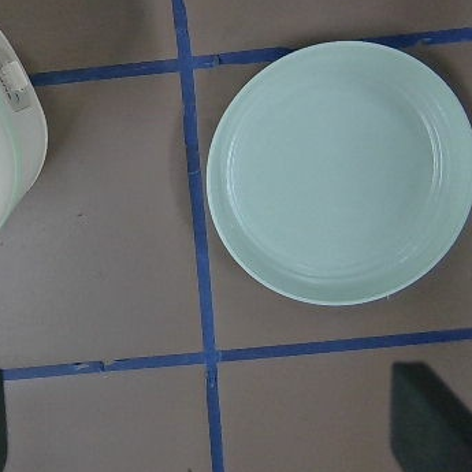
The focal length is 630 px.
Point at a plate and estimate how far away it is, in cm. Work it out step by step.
Position in the image: (342, 162)
Opposite edges: (342, 43), (342, 304)
Span in the image = 304 - 43 = 261 px
Actual span ≈ 20.1 cm
Depth = focal length * actual span / span in the image = 630 * 20.1 / 261 = 48.5 cm
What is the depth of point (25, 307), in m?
0.52
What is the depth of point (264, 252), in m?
0.49
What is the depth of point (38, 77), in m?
0.49
